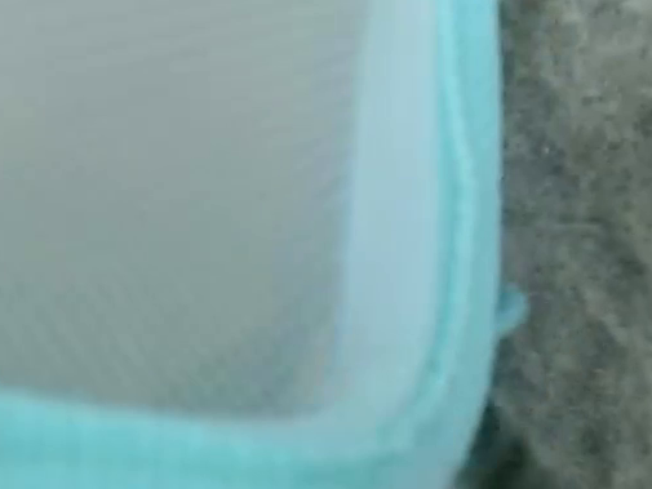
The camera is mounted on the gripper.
camera range to the surface at 531,417 = 13.2 cm
the surface at 550,271 z-depth = 13.4 cm
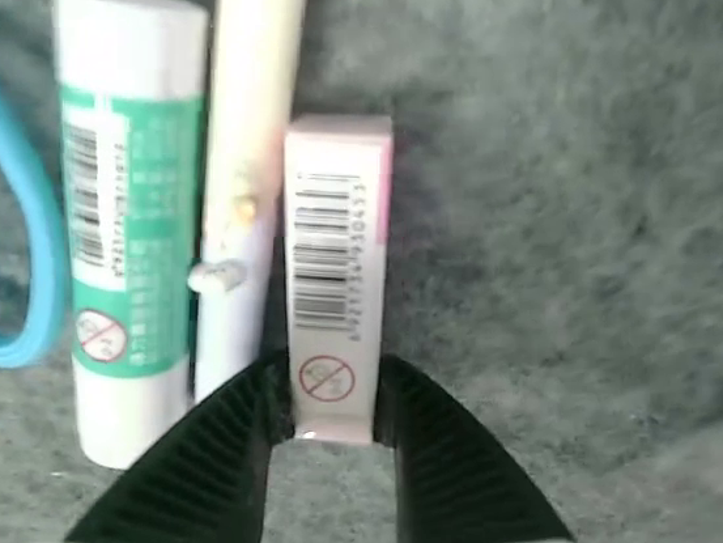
camera range to the white pen at pixel 245,161 = 9.2 cm
the surface at 311,253 z-depth = 9.3 cm
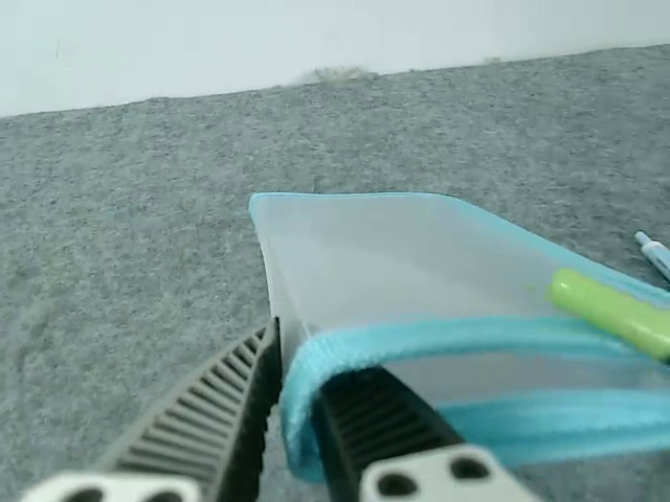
camera range to the surface at 449,145 = 36.8 cm
the surface at 99,423 z-depth = 22.1 cm
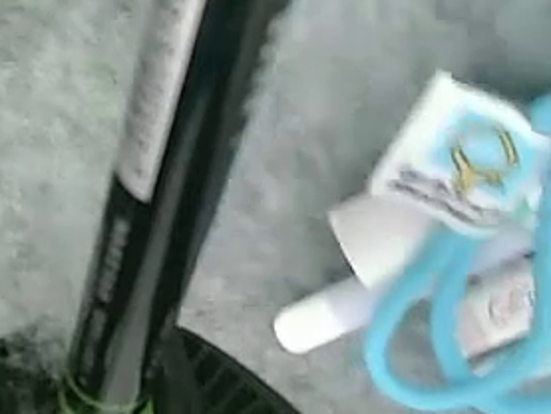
camera range to the clamped green pen at pixel 180,114 = 8.5 cm
the surface at 86,379 z-depth = 11.5 cm
